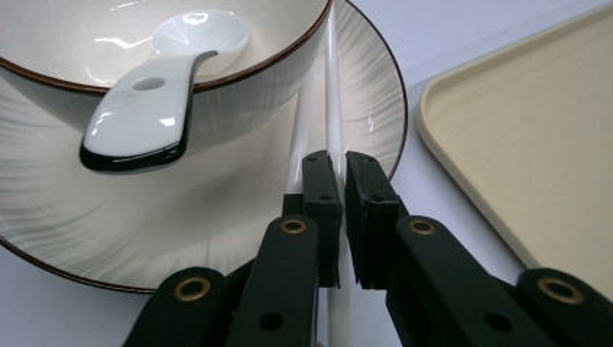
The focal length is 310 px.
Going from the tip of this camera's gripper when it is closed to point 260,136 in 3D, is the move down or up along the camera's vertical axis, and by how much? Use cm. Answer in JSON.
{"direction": "up", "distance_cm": 2.4}

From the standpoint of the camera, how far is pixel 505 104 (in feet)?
0.617

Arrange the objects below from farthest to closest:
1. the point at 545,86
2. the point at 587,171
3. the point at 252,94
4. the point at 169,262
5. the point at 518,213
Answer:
the point at 545,86, the point at 587,171, the point at 518,213, the point at 169,262, the point at 252,94

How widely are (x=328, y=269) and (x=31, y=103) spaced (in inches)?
5.70

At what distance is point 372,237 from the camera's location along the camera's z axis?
76 mm

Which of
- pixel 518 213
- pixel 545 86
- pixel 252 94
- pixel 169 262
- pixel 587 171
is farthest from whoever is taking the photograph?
pixel 545 86

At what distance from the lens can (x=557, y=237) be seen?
0.488ft

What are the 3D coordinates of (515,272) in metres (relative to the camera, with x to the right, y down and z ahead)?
(0.098, 0.046, 0.144)

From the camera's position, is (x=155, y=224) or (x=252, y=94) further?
(x=155, y=224)

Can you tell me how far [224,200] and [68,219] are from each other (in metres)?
0.057

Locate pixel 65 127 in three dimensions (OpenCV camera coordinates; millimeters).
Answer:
(-105, -20, 136)

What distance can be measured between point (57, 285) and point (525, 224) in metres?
0.202

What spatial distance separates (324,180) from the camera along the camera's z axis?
0.086 m

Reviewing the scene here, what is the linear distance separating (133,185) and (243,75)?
8.2 centimetres

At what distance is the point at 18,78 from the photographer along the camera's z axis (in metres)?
0.071

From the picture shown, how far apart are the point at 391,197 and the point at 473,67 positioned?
0.153 meters

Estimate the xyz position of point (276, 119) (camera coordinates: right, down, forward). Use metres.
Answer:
(-0.014, -0.027, 0.159)

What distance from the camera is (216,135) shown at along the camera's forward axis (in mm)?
96

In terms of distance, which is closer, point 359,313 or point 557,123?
point 359,313

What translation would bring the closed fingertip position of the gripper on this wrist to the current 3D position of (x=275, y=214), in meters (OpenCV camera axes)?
(-0.024, 0.012, 0.023)

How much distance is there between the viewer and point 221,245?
0.126m

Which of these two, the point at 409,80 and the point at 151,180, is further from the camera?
the point at 409,80

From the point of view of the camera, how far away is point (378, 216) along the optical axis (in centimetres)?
7.4

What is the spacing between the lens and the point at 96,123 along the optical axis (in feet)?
0.179

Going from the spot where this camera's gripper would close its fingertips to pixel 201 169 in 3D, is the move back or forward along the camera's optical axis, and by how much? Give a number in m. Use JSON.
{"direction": "forward", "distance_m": 0.027}

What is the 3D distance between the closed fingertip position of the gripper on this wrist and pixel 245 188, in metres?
0.046

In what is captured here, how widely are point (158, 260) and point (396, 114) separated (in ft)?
0.379
